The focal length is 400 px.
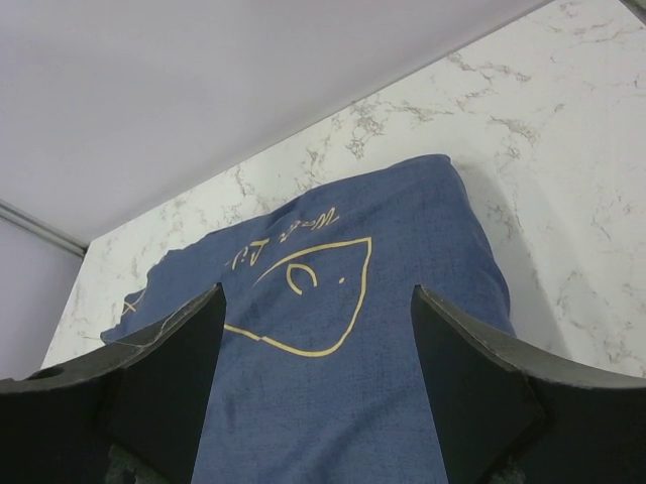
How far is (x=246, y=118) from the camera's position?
0.723m

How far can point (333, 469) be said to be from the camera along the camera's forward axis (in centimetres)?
29.1

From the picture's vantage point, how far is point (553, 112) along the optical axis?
45.1 cm

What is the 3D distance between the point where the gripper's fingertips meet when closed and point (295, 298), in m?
0.236

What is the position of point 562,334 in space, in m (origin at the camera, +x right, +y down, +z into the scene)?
(0.207, 0.078, 0.334)

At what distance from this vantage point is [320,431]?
0.307 meters

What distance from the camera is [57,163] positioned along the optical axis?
79.7cm

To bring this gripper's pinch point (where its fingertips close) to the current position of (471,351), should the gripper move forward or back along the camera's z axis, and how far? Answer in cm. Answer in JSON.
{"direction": "back", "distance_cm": 5.9}

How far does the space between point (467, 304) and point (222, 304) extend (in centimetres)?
21.2

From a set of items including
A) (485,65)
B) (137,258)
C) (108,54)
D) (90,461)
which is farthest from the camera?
(137,258)

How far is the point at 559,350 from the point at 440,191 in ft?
0.559

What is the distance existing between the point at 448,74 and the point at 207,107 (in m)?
0.410

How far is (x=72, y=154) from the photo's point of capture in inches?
30.65

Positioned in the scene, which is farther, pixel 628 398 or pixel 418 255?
pixel 418 255

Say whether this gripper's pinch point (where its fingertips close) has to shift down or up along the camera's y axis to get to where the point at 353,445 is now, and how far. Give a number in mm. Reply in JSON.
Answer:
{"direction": "down", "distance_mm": 127}

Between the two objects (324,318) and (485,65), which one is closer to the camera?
(324,318)

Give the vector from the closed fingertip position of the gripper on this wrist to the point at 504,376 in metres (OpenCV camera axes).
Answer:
(0.037, 0.005, -0.074)

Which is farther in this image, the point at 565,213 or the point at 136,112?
the point at 136,112

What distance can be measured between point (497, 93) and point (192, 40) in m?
0.456

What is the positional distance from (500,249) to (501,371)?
35.9cm

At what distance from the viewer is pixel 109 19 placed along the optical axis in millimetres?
578

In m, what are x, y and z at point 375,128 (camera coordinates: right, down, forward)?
(0.085, -0.177, 0.608)

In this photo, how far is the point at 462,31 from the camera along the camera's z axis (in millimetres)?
601

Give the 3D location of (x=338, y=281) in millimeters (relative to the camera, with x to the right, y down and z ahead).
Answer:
(16, 35, 359)

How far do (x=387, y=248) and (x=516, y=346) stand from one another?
25.6cm

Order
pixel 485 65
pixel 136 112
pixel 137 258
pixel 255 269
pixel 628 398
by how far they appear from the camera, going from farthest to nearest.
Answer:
pixel 137 258
pixel 136 112
pixel 485 65
pixel 255 269
pixel 628 398

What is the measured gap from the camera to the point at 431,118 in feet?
1.814
